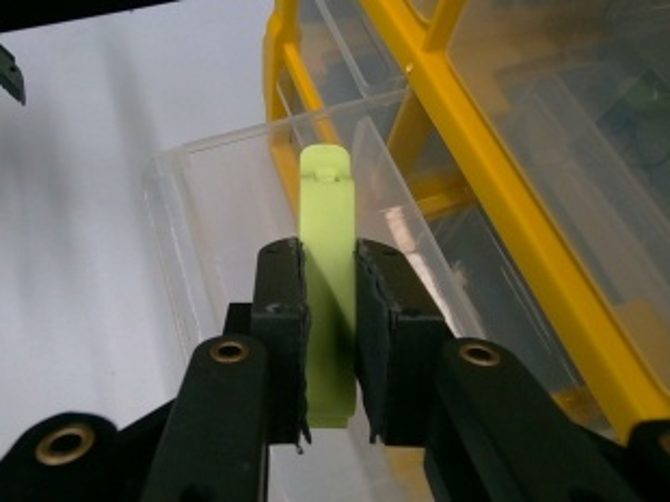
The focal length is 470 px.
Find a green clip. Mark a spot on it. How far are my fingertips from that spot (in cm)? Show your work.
Where the fingertips would meet: at (317, 269), depth: about 11.2 cm
Green clip: at (327, 182), depth: about 10.8 cm
Ahead = object depth - fingertip depth = 10.8 - 11.2 = -0.4 cm
Right of the fingertips: about 0.2 cm
Down from the fingertips: about -2.0 cm
Straight-line distance = sqrt(ahead^2 + right^2 + down^2) = sqrt((-0.4)^2 + 0.2^2 + (-2.0)^2) = 2.0 cm
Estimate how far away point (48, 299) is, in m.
0.330
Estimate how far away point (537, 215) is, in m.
0.123
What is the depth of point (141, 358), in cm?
31.5
